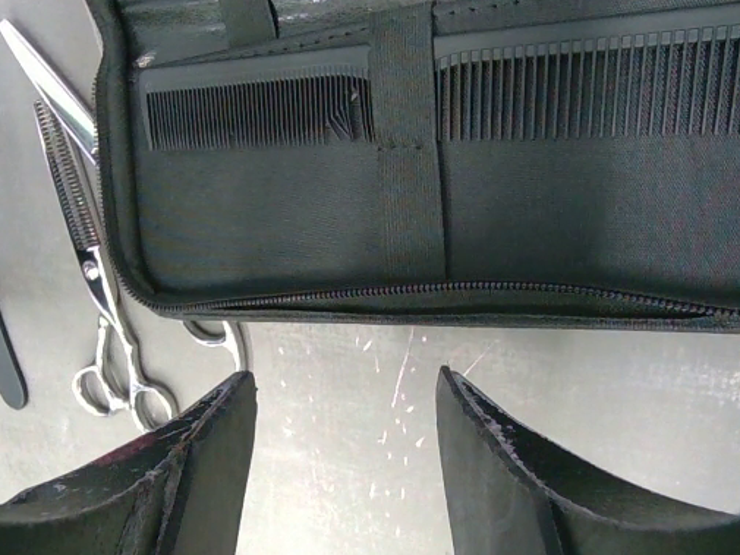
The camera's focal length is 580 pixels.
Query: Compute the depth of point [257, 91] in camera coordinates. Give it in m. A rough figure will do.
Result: 0.18 metres
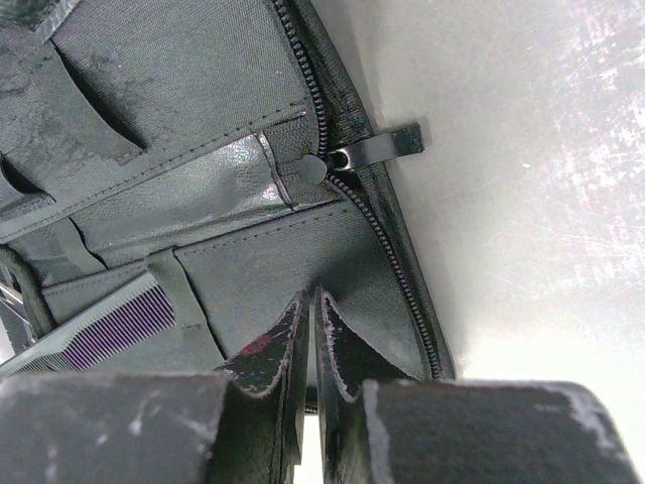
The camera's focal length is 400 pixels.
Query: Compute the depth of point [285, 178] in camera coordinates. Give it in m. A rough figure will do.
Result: 0.13 metres
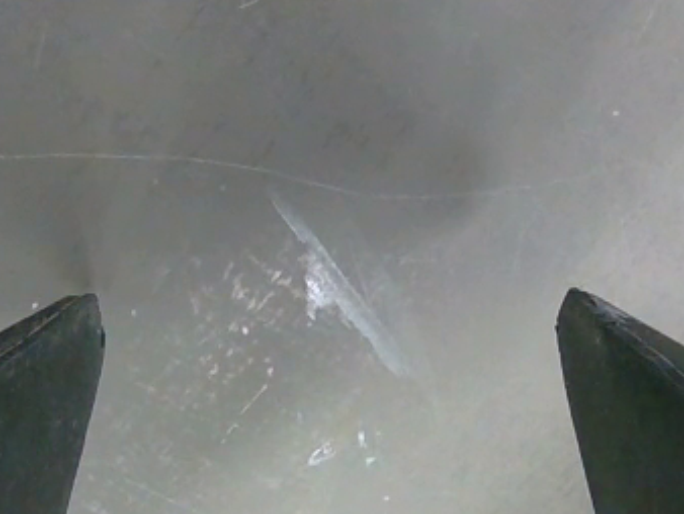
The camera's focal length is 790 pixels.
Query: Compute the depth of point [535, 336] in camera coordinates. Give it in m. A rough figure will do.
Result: 0.19 metres
